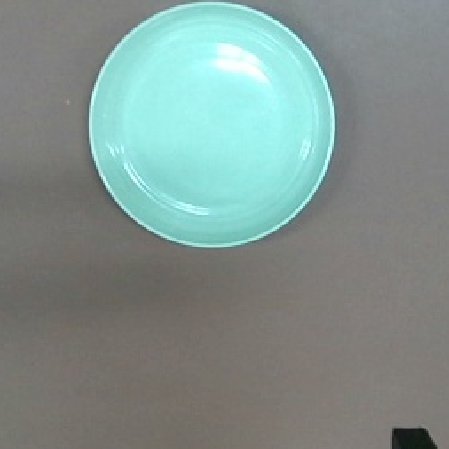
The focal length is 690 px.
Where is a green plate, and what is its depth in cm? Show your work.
Location: (213, 105)
Edges: (89, 124), (334, 124)
Size in pixels = 334 - 89 = 245 px
Actual size ≈ 19.8 cm
Distance = focal length × actual size / size in pixels = 690 × 19.8 / 245 = 55.8 cm
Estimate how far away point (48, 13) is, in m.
0.567
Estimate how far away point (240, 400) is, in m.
0.622
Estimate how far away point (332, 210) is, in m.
0.587
